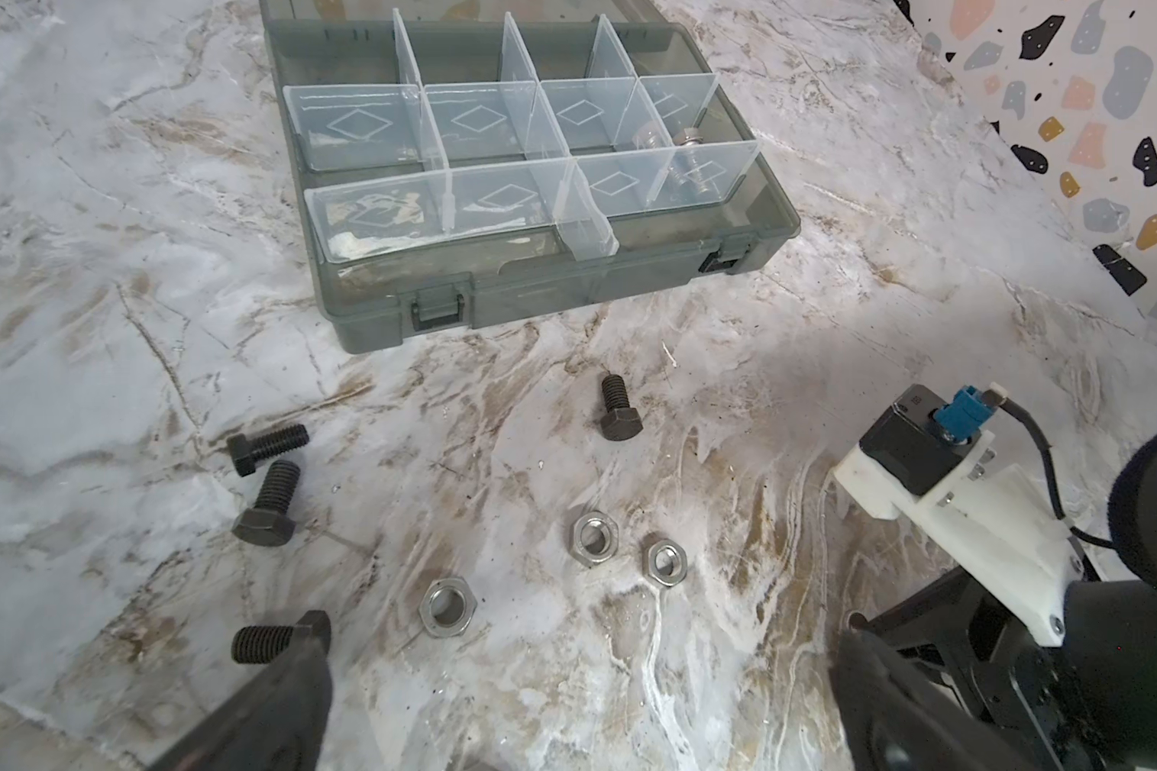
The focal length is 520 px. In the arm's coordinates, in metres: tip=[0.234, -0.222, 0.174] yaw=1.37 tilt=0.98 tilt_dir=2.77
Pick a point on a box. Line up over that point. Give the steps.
Box: pixel (558, 294)
Spot straight below the gripper: (493, 663)
Gap right in the picture ~ 0.020 m
Gap up in the picture ~ 0.178 m
Picture right, in the arm's axes = (cos(yaw), sin(yaw)) = (cos(1.37), sin(1.37)) = (0.199, 0.980)
Picture up, in the arm's axes = (-sin(yaw), cos(yaw)) = (-0.980, 0.199)
Move = gap right * picture right + gap up * picture up = 0.020 * (0.199, 0.980) + 0.178 * (-0.980, 0.199) = (-0.170, 0.055) m
Goal = tip + move = (0.234, -0.222) + (-0.170, 0.055) = (0.064, -0.167) m
Distance to move = sqrt((-0.170)**2 + 0.055**2) = 0.179 m
Lined up before the move (within 0.02 m)? 0.179 >= 0.02, so no
